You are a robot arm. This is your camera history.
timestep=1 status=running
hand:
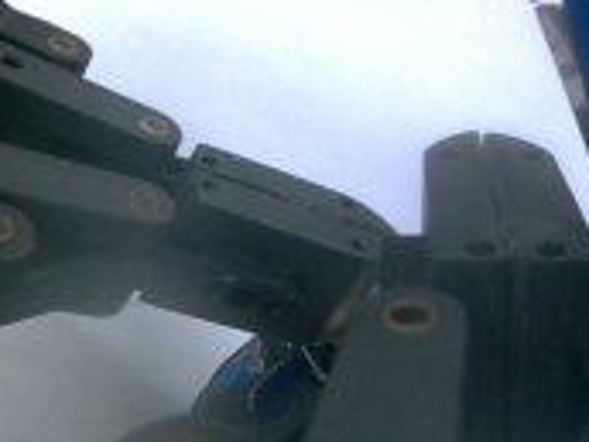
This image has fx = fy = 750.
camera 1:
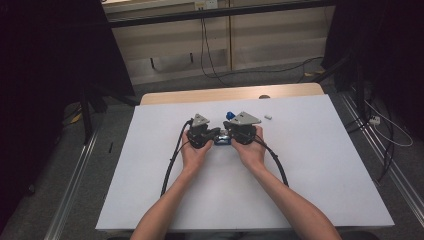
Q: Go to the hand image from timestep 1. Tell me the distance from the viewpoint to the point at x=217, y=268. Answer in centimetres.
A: about 12 cm
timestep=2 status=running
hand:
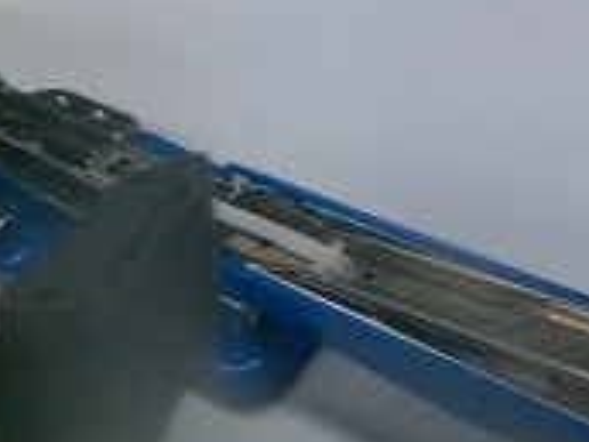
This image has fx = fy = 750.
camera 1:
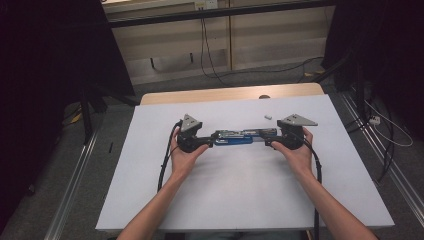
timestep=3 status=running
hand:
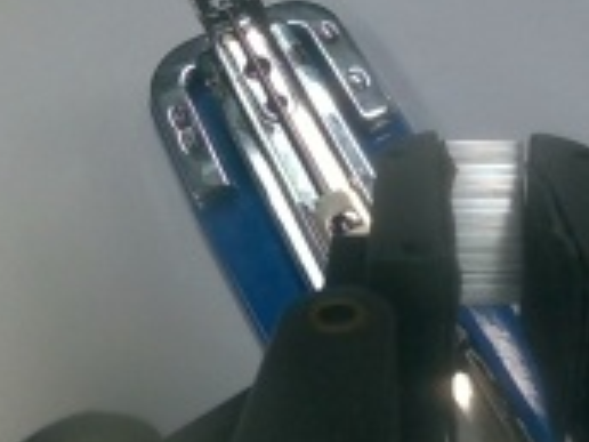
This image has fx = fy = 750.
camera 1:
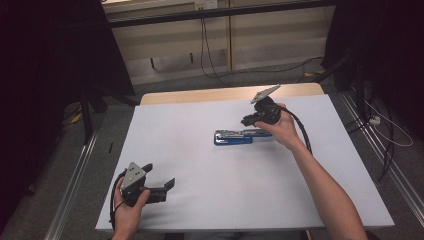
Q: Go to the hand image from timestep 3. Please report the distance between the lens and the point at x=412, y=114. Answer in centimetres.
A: about 20 cm
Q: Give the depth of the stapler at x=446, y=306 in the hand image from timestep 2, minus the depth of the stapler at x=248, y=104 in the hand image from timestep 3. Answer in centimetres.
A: -4 cm
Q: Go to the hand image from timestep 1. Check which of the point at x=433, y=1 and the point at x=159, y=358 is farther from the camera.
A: the point at x=433, y=1
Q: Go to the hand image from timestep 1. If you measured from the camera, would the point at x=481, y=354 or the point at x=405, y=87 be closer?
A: the point at x=481, y=354
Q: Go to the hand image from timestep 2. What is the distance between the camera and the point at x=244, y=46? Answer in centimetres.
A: about 27 cm
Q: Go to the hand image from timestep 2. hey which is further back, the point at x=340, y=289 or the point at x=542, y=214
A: the point at x=542, y=214
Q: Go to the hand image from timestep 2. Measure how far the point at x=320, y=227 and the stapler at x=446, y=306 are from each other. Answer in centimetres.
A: about 3 cm
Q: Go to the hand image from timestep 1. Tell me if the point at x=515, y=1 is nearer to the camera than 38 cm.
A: yes
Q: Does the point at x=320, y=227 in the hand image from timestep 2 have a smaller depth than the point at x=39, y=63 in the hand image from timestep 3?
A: yes
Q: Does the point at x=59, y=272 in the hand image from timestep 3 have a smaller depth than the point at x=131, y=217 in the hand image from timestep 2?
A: no
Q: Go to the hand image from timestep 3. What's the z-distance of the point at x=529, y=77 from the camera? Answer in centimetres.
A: about 20 cm
